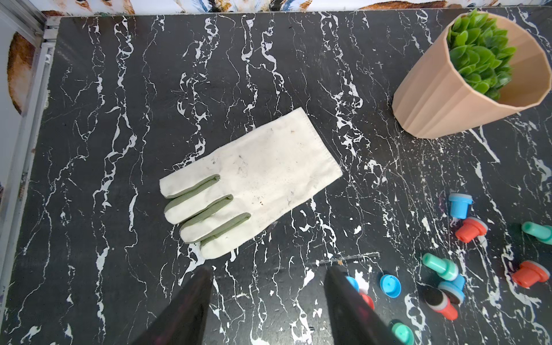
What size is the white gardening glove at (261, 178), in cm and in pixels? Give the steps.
Physical span ≈ 23.7 cm
Edges: (185, 220), (324, 145)
Span in the image = sqrt((324 - 185)^2 + (220 - 145)^2) = 158 px
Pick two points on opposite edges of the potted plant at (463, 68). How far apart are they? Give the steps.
Physical span ≈ 12.6 cm
Edges: (447, 25), (484, 123)
Span in the image = sqrt((484 - 447)^2 + (123 - 25)^2) = 105 px
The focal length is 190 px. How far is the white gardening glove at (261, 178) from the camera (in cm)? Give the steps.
Distance = focal length * physical span / span in the image = 190 * 23.7 / 158 = 28.5 cm
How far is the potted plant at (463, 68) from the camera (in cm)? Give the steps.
Distance = focal length * physical span / span in the image = 190 * 12.6 / 105 = 22.8 cm
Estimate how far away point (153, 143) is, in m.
0.305
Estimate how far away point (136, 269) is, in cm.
25.8
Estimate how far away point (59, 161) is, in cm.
28.8
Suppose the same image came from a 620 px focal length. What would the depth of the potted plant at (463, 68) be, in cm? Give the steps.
Distance = focal length * physical span / span in the image = 620 * 12.6 / 105 = 74.4 cm
